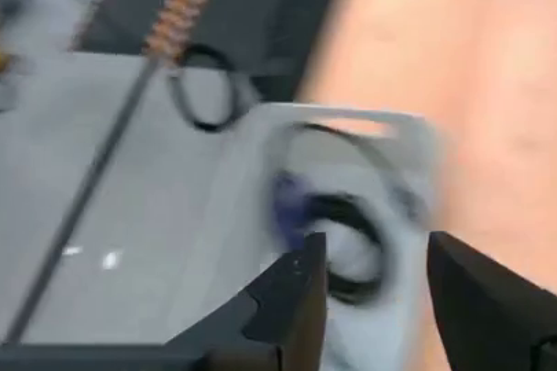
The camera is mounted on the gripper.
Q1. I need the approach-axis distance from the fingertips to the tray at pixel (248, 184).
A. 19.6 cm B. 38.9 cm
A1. A

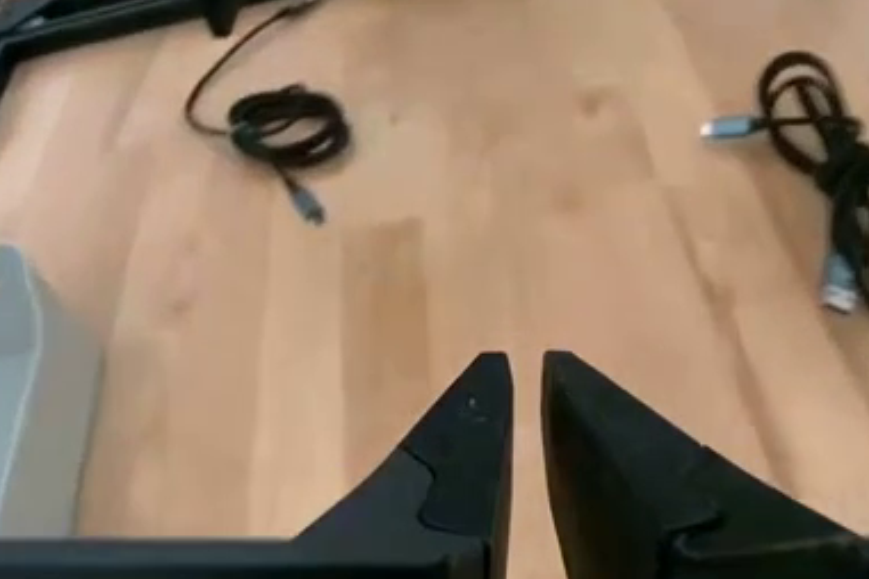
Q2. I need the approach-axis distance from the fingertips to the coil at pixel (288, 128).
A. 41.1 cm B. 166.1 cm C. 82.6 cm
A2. A

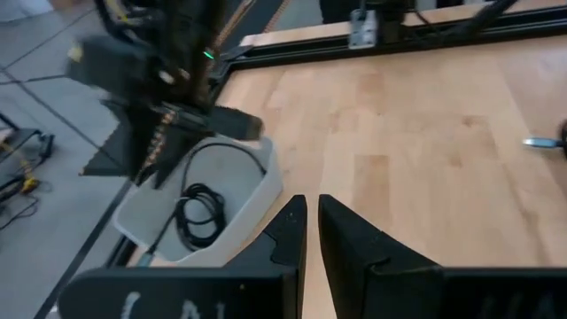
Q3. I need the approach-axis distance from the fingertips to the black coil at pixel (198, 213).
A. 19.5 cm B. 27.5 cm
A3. B

